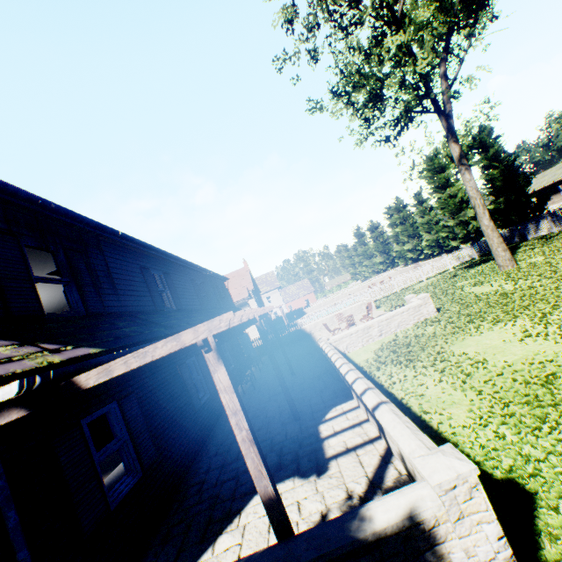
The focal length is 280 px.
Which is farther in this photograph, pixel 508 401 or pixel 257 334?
pixel 257 334

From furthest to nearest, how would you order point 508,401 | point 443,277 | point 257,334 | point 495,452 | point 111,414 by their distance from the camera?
1. point 257,334
2. point 443,277
3. point 111,414
4. point 508,401
5. point 495,452

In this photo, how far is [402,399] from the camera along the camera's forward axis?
690 centimetres

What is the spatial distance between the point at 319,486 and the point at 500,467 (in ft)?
9.06

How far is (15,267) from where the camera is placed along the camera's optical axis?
15.9 ft

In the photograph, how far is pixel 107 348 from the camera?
4410 millimetres

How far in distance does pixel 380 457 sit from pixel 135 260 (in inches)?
348

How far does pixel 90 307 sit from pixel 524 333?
1101cm

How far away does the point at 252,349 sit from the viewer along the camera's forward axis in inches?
805

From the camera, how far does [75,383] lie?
3146 mm

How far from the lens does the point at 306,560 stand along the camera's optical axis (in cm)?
261

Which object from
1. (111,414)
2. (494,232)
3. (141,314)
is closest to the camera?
(111,414)

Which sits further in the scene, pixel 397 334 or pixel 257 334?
pixel 257 334

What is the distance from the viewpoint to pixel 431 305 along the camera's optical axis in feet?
41.3

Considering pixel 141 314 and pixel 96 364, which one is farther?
pixel 141 314

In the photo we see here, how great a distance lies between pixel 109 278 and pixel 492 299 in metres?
13.6

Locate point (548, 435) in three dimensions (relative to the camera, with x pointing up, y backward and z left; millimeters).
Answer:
(-2473, -4484, -4267)

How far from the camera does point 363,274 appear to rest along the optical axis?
7338 centimetres

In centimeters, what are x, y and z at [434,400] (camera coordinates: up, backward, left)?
(-273, -640, -349)

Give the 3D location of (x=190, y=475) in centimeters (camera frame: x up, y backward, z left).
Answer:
(-490, -709, 227)

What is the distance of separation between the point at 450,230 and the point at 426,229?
513cm

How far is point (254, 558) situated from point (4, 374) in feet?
10.1

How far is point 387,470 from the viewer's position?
4430 mm
